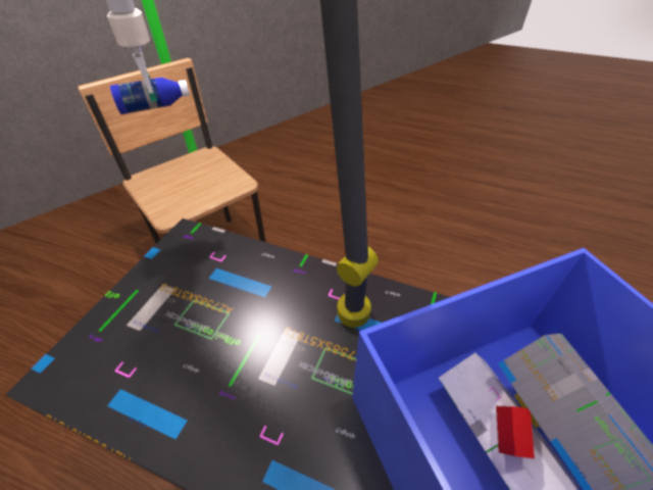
Operator: Checking: how far is point 66,55 from my camera right now? [cm] Number only.
Robot: 179.8
Operator: Hey, which is nearer the camera, the block at 514,432 or the bottle at 141,97?
Robot: block
Operator: How far is the bottle at 141,97 from the block at 514,432? [cm] Number only.
Robot: 83.8
Operator: Tell me the distance from the viewpoint to point 471,349. [cm] Number only.
Robot: 70.3
Operator: How much distance separates the camera from point 89,331? [cm] Number only.
Robot: 74.7
Operator: Camera distance of point 268,451? [cm] Number only.
Robot: 59.2
